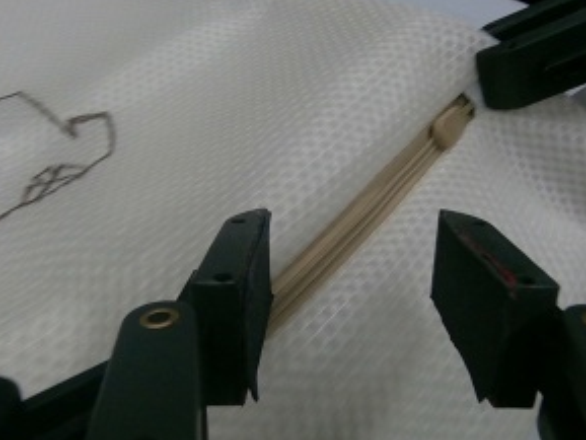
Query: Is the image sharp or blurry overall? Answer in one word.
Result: Blurry
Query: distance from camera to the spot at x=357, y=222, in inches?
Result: 5.3 inches.
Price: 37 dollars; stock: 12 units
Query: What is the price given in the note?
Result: The price given is 37 dollars.
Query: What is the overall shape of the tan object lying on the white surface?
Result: Long, thin and straight
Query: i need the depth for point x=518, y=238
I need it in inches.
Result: 5.8 inches.
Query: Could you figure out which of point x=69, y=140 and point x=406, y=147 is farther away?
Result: Point x=69, y=140.
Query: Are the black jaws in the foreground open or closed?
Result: Open, with a gap between
